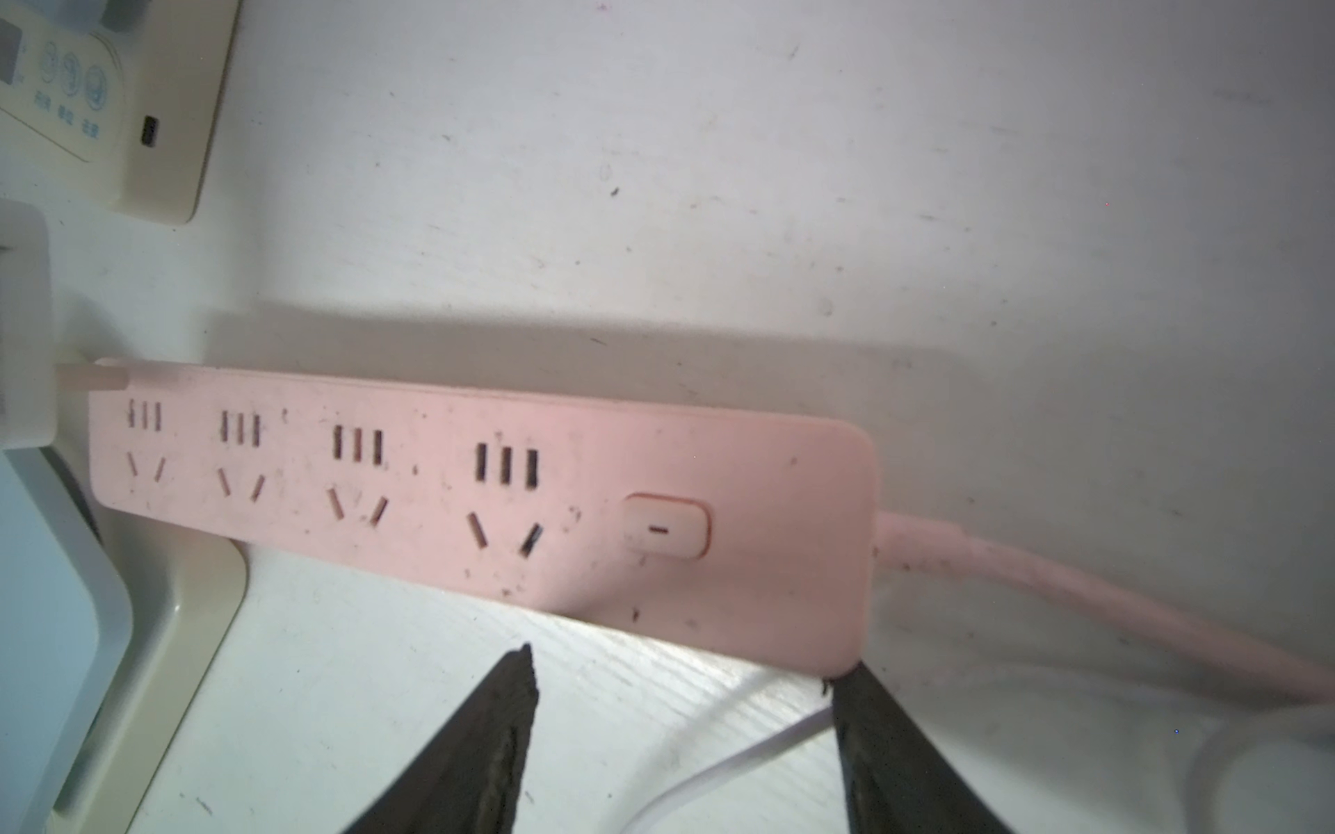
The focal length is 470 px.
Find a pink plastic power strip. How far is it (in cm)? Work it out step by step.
Location: (683, 525)
Edge pixels: (468, 593), (492, 391)
Span in pixels = √((492 − 468)² + (593 − 391)²) = 203 px
True span ≈ 4.2 cm
Distance = focal length × true span / span in pixels = 470 × 4.2 / 203 = 9.7 cm
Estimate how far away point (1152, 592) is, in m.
0.092
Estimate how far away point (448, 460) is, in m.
0.105
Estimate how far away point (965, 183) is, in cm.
9.7
